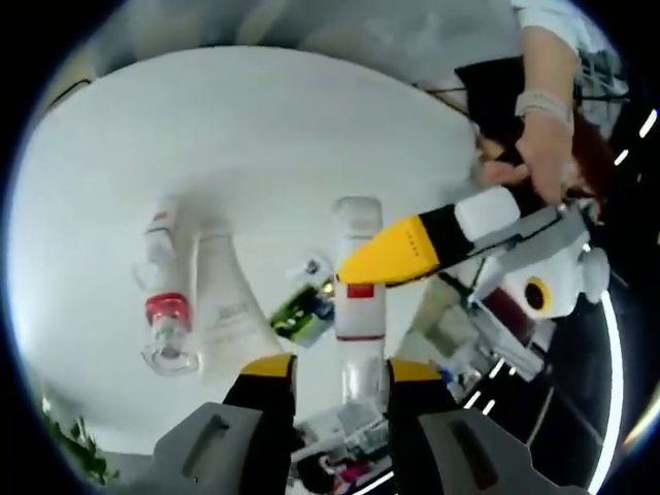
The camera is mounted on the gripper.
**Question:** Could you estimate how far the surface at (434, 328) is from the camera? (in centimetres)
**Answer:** The surface at (434, 328) sits about 337.1 centimetres away.

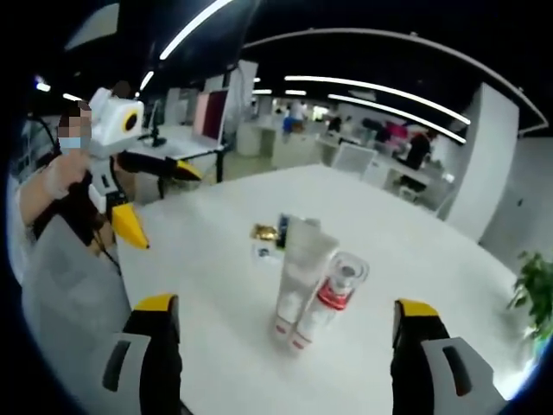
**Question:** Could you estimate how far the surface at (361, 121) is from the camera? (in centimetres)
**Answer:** The surface at (361, 121) sits about 346.7 centimetres away.

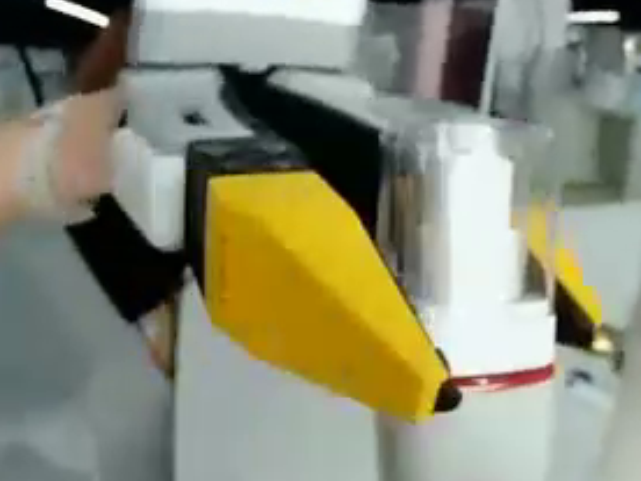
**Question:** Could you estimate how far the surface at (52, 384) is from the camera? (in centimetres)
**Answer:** The surface at (52, 384) sits about 27.2 centimetres away.

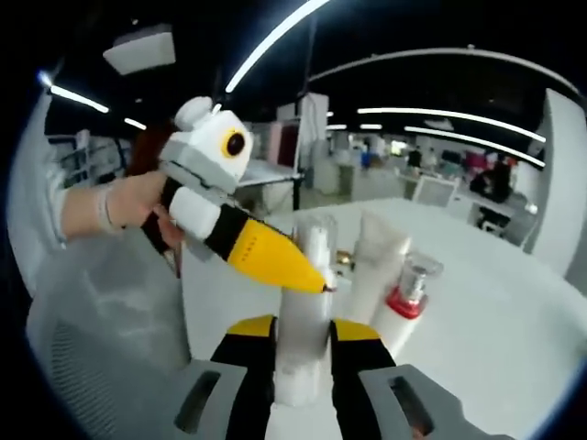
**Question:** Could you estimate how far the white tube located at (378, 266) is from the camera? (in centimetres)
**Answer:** The white tube located at (378, 266) sits about 18.3 centimetres away.

